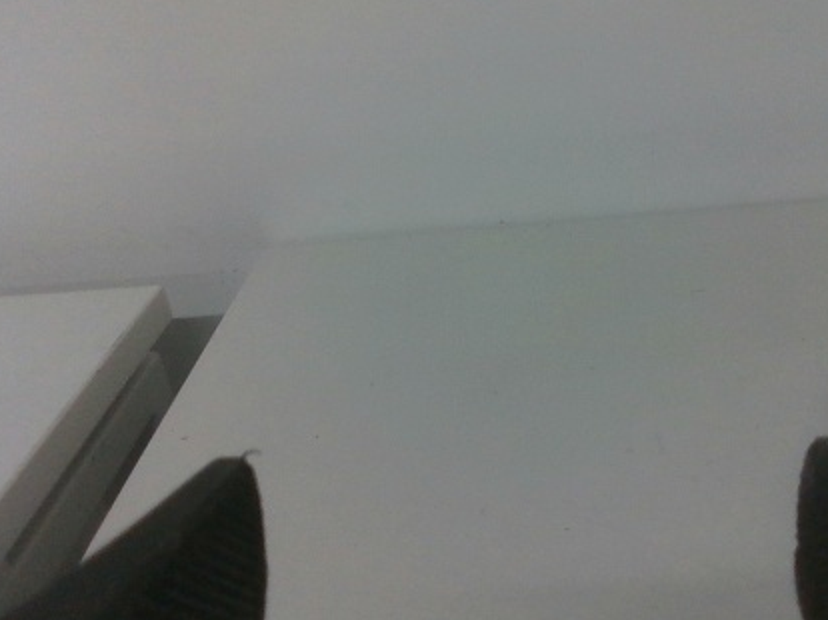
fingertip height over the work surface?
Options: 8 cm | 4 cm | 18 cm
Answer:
18 cm
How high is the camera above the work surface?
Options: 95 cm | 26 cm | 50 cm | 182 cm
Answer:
26 cm
